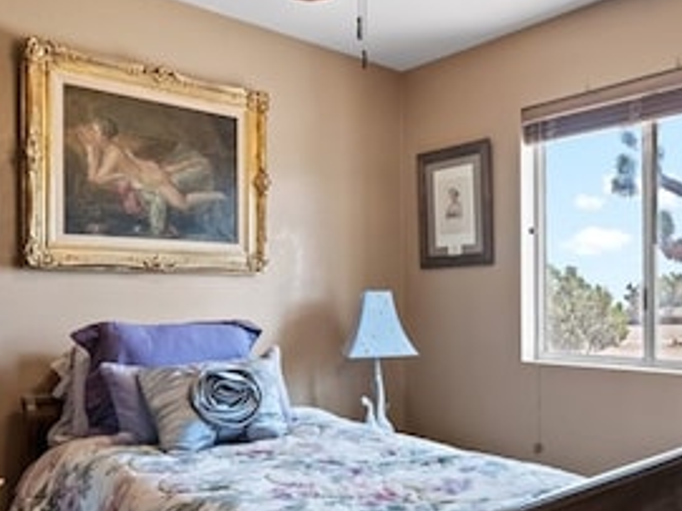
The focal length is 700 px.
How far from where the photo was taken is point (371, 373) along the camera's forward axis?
391cm

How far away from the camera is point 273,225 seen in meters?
3.61

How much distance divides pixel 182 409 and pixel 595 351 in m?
1.87

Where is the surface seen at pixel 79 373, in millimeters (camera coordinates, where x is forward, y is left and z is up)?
(2771, 957, -452)

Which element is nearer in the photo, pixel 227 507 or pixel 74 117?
pixel 227 507

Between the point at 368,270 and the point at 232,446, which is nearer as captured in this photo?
the point at 232,446

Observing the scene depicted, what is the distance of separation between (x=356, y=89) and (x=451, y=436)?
2.00 meters

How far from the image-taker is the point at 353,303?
390 cm

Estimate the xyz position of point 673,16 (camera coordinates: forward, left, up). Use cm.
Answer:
(279, -140, 100)

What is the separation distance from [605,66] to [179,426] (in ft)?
7.67

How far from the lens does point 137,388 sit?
8.45 feet

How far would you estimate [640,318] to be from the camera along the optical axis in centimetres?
296

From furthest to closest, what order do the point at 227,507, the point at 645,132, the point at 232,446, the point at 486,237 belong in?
the point at 486,237, the point at 645,132, the point at 232,446, the point at 227,507

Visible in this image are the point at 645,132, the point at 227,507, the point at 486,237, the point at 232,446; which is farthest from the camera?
the point at 486,237

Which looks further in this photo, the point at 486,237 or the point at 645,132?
the point at 486,237

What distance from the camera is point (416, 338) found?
3982mm

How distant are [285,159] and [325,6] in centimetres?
78

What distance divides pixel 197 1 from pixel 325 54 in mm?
757

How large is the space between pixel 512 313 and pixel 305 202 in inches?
48.1

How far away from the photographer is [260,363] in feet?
9.05

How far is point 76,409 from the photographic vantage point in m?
2.73

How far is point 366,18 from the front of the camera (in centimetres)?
345

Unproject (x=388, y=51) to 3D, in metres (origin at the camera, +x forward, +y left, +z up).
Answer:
(3.87, -0.29, 1.11)
